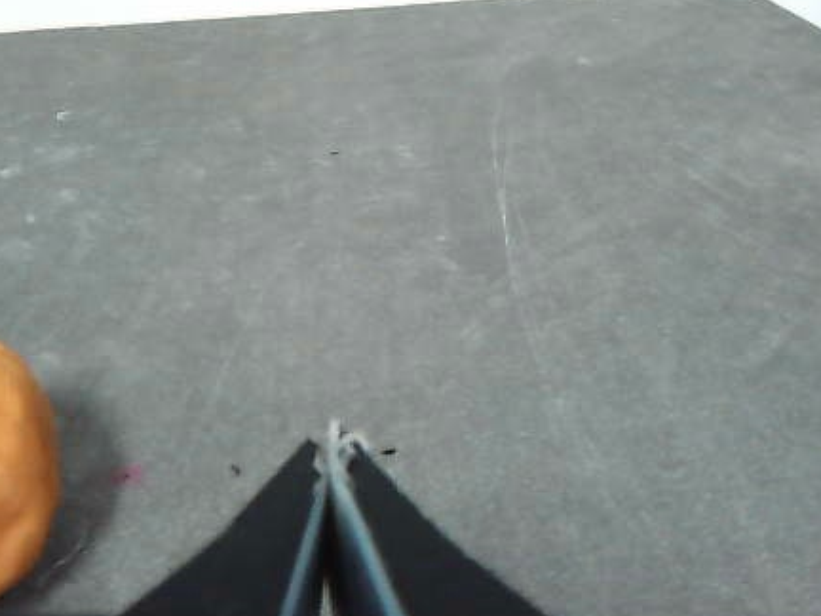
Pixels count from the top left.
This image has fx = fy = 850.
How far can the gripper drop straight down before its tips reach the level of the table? roughly 4.6 in
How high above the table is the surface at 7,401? roughly 2.0 in
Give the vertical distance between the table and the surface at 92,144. roughly 0.0 in
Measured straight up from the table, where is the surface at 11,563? roughly 0.9 in
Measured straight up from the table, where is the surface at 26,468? roughly 1.6 in
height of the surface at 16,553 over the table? roughly 0.9 in
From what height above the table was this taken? roughly 8.4 in
